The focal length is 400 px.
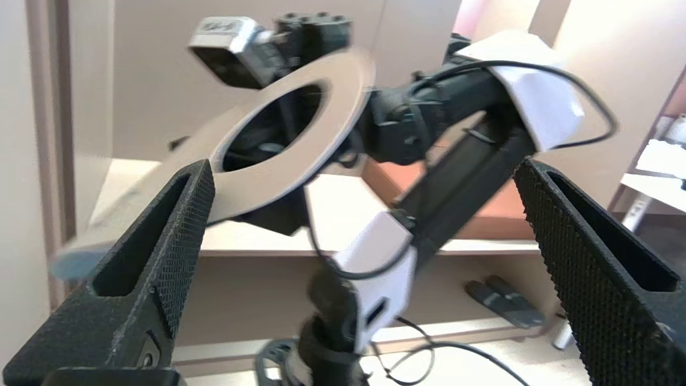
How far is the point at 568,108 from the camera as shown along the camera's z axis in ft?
1.309

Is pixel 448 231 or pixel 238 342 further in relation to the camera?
pixel 238 342

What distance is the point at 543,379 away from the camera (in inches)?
48.22

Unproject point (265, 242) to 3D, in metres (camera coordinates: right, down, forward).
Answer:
(-0.180, 0.114, 0.924)

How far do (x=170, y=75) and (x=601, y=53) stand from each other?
122.7cm

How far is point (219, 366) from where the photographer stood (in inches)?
39.41

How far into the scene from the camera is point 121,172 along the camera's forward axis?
103.9cm

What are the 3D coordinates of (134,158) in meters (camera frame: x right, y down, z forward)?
(-0.587, -0.096, 1.106)

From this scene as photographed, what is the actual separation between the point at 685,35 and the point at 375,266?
45.27 inches

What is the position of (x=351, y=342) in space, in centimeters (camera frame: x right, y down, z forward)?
(0.8, 15.9, 42.7)

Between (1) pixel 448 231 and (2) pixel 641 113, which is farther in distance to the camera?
(2) pixel 641 113

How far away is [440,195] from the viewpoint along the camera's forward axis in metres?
0.404

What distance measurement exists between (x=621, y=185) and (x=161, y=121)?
1299 mm

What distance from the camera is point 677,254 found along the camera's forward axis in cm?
163.1

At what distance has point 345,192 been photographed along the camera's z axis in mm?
1226

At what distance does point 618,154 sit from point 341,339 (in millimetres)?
1100

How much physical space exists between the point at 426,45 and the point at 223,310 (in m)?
0.975

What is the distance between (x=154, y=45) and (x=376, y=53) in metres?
0.595

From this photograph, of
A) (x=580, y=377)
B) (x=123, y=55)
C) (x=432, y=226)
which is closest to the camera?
(x=432, y=226)

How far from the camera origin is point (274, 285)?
4.144 feet

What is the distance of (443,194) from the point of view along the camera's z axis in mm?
402

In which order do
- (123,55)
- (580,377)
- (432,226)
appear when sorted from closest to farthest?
1. (432,226)
2. (123,55)
3. (580,377)
